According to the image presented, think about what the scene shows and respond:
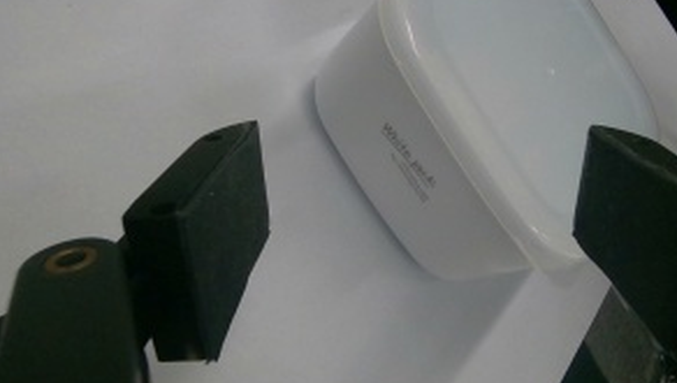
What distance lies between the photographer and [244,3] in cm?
19.8

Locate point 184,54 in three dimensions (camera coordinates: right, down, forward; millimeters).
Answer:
(-53, -47, 178)

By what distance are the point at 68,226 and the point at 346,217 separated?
89mm

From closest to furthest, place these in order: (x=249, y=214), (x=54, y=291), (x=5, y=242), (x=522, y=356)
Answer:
(x=54, y=291), (x=249, y=214), (x=5, y=242), (x=522, y=356)

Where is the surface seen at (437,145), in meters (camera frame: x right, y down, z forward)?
(0.030, -0.014, 0.152)

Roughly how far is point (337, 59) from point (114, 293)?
0.406 feet

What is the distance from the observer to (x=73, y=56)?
16.0cm

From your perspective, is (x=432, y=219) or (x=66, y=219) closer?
(x=66, y=219)

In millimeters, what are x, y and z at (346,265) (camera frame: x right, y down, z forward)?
(4, 27, 184)

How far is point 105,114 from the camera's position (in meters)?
0.159

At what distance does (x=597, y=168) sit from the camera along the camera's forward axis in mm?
98

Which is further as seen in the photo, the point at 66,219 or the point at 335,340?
the point at 335,340

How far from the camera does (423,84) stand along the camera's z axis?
0.144m

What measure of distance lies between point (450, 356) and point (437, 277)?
3.1 centimetres

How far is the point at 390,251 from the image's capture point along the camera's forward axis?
0.196 meters

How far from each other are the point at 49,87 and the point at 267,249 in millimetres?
80

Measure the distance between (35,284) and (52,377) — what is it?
0.019 m

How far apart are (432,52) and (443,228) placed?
2.37 inches

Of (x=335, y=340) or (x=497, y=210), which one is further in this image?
(x=335, y=340)

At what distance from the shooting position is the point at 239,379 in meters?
0.154

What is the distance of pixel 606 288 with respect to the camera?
10.04 inches

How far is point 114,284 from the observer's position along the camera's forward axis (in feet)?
0.228

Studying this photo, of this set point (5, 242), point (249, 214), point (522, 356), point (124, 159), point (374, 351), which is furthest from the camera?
point (522, 356)
